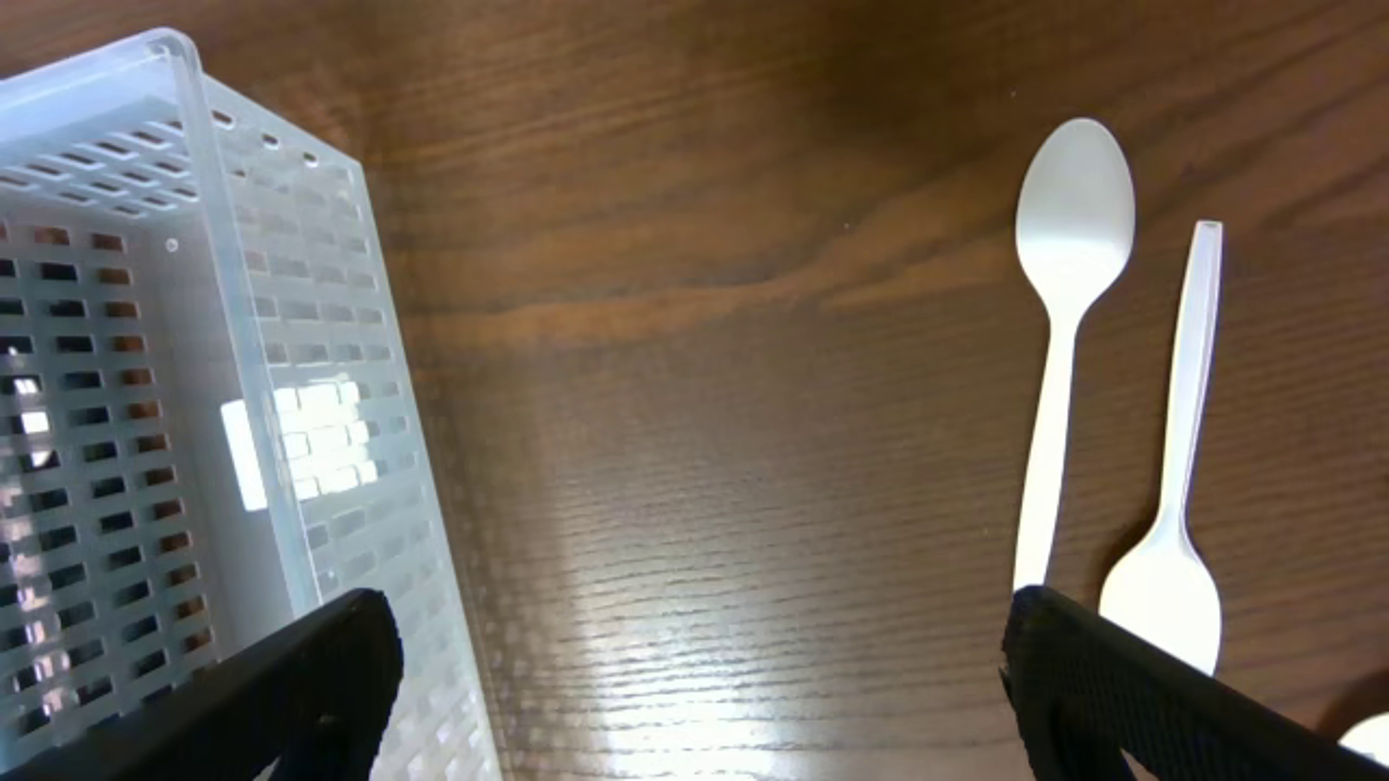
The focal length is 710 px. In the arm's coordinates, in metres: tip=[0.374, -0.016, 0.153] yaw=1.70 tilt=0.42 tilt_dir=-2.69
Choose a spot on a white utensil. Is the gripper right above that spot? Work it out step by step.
White utensil: pixel (1160, 599)
Spot straight below the gripper: (754, 471)
Error right in the picture ~ 0.135 m
Error up in the picture ~ -0.039 m
Picture right, in the arm's axes = (cos(yaw), sin(yaw)) = (cos(1.70), sin(1.70)) = (-0.129, 0.992)
Picture up, in the arm's axes = (-sin(yaw), cos(yaw)) = (-0.992, -0.129)
Move = error right * picture right + error up * picture up = 0.135 * (-0.129, 0.992) + (-0.039) * (-0.992, -0.129) = (0.021, 0.139) m
New position = tip + move = (0.374, -0.016) + (0.021, 0.139) = (0.395, 0.123) m
Length of the move = sqrt(0.021**2 + 0.139**2) = 0.141 m
Lined up (within 0.02 m)? 0.141 >= 0.02, so no
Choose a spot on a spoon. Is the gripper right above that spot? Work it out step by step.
Spoon: pixel (1077, 185)
Spot straight below the gripper: (754, 471)
Error right in the picture ~ 0.107 m
Error up in the picture ~ 0.099 m
Picture right, in the arm's axes = (cos(yaw), sin(yaw)) = (cos(1.70), sin(1.70)) = (-0.129, 0.992)
Picture up, in the arm's axes = (-sin(yaw), cos(yaw)) = (-0.992, -0.129)
Move = error right * picture right + error up * picture up = 0.107 * (-0.129, 0.992) + 0.099 * (-0.992, -0.129) = (-0.112, 0.093) m
New position = tip + move = (0.374, -0.016) + (-0.112, 0.093) = (0.262, 0.077) m
Length of the move = sqrt((-0.112)**2 + 0.093**2) = 0.146 m
Lined up (within 0.02 m)? 0.146 >= 0.02, so no
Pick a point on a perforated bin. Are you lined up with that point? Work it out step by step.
Perforated bin: pixel (220, 497)
Spot straight below the gripper: (754, 471)
Error right in the picture ~ -0.219 m
Error up in the picture ~ -0.017 m
Picture right, in the arm's axes = (cos(yaw), sin(yaw)) = (cos(1.70), sin(1.70)) = (-0.129, 0.992)
Picture up, in the arm's axes = (-sin(yaw), cos(yaw)) = (-0.992, -0.129)
Move = error right * picture right + error up * picture up = -0.219 * (-0.129, 0.992) + (-0.017) * (-0.992, -0.129) = (0.045, -0.215) m
New position = tip + move = (0.374, -0.016) + (0.045, -0.215) = (0.419, -0.231) m
Length of the move = sqrt(0.045**2 + (-0.215)**2) = 0.220 m
Lined up (within 0.02 m)? 0.220 >= 0.02, so no
